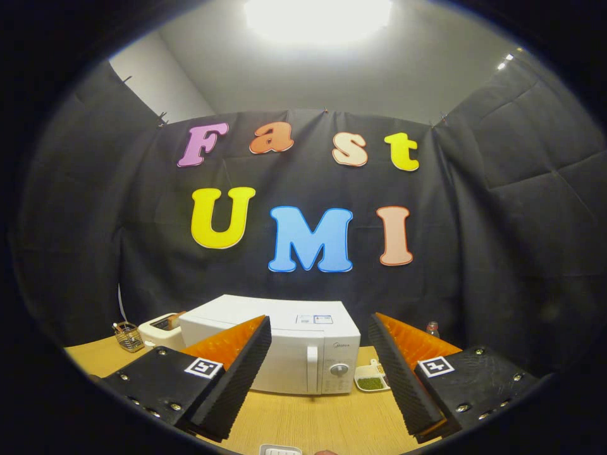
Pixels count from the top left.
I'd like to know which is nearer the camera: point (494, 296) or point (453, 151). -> point (494, 296)
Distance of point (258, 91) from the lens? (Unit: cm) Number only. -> 200.9
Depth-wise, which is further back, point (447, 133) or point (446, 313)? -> point (447, 133)
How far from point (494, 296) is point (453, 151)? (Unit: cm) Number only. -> 80.8
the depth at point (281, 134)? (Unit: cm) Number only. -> 100.0
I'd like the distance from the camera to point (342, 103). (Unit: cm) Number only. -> 204.2
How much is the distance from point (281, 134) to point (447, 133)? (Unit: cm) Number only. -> 91.6
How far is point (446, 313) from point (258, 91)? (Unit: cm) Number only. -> 299.6
